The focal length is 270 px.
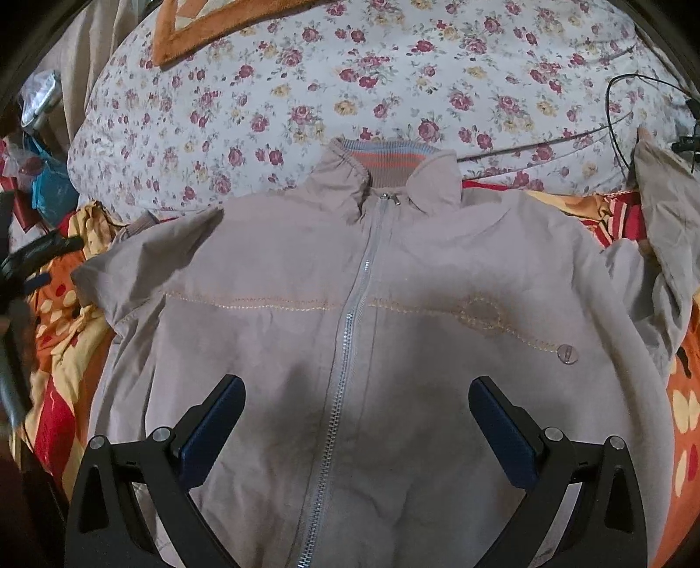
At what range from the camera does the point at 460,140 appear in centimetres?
25.3

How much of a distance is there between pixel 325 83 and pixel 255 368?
0.334 m

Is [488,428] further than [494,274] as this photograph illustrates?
No

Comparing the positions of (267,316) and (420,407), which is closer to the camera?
(420,407)

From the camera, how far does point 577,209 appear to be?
22.9 cm

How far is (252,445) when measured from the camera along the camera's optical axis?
124 mm

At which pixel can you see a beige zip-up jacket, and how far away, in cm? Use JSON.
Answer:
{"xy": [393, 332], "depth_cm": 16.3}

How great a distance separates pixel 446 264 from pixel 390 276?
0.143ft

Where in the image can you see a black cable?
[608,106]

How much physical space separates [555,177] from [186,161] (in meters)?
0.534

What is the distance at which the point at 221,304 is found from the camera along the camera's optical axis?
20.7 cm

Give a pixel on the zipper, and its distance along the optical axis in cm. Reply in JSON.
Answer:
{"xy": [350, 323], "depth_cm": 17.2}

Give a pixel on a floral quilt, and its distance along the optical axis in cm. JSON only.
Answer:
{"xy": [350, 87], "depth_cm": 25.4}

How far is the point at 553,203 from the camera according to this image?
0.795ft

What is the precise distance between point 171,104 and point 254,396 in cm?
50.4

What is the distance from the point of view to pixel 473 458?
10.4cm

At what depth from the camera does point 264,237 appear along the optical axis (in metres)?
0.262

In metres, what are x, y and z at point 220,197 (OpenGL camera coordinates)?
(-0.200, 0.153, -0.345)

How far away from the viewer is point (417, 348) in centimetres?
15.3

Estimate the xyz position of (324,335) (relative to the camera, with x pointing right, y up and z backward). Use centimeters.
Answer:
(-1.9, -2.3, -16.9)

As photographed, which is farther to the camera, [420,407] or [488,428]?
[420,407]
